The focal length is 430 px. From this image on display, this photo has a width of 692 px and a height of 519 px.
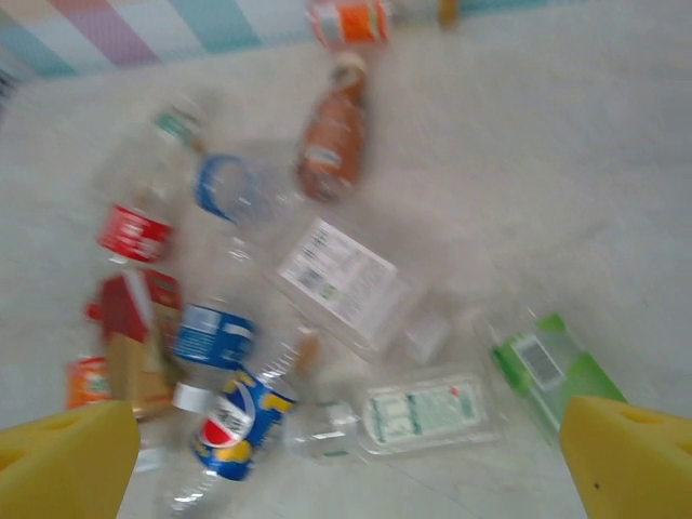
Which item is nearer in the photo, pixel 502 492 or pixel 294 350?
pixel 502 492

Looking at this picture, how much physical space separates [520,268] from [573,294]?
4.5 cm

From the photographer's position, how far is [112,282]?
40.8 cm

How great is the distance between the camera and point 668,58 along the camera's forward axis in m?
0.37

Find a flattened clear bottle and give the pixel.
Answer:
(416,415)

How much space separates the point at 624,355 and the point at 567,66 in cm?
27.1

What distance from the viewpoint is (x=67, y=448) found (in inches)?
2.81

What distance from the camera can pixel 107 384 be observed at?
37.9cm

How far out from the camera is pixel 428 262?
38.4cm

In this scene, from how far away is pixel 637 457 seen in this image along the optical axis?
0.231 ft

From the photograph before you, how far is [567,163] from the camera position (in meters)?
0.37

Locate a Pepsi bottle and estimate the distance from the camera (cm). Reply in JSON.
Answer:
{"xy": [239, 423], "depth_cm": 32.8}

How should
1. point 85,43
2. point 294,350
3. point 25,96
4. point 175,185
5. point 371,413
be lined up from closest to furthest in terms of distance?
1. point 371,413
2. point 294,350
3. point 175,185
4. point 85,43
5. point 25,96

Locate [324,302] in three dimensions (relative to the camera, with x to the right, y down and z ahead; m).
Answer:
(-0.013, 0.033, 0.346)

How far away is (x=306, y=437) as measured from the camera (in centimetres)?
32.6

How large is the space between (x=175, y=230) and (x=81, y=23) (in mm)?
356

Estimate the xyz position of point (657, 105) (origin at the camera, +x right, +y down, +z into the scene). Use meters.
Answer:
(0.274, -0.134, 0.363)

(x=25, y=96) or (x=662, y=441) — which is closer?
(x=662, y=441)

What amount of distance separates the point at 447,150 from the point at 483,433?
260 millimetres
